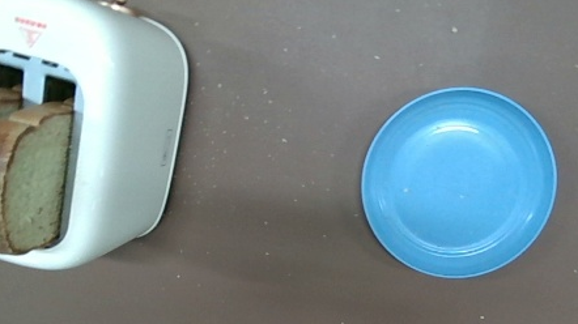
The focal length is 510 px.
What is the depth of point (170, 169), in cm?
53.9
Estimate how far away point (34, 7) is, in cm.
36.9
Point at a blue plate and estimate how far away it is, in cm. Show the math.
Pixel: (459, 183)
Opposite edges: (361, 182), (557, 182)
Size in the image = 557 - 361 = 196 px
Actual size ≈ 20.0 cm
Distance = focal length × actual size / size in the image = 510 × 20.0 / 196 = 52.0 cm
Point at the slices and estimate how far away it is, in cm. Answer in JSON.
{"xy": [5, 171], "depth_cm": 32.8}
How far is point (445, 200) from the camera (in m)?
0.542
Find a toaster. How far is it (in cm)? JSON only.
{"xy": [122, 114], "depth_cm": 40.4}
